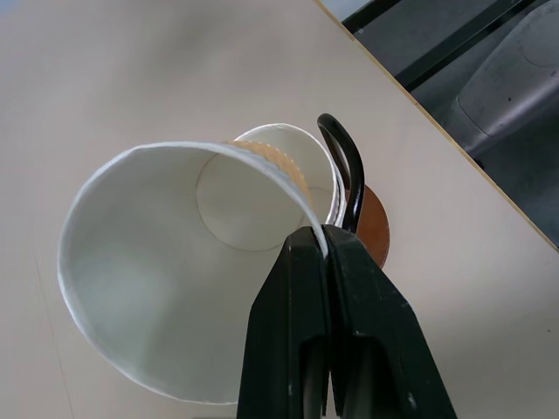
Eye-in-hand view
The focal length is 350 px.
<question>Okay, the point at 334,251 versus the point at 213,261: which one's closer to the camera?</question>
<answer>the point at 334,251</answer>
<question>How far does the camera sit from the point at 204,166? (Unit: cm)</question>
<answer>15.6 cm</answer>
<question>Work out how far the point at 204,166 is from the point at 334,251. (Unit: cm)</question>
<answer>9.7 cm</answer>
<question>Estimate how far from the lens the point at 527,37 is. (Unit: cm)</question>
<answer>33.6 cm</answer>
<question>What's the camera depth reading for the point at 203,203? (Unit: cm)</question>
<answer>16.5 cm</answer>
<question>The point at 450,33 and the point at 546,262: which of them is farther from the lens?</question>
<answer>the point at 450,33</answer>
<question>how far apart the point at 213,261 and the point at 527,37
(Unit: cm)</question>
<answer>38.2 cm</answer>
